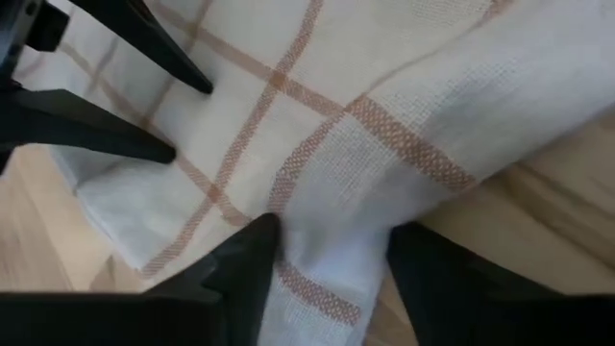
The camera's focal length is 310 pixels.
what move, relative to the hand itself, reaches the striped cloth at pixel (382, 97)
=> 0.01 m right, 0.04 m up and 0.00 m back
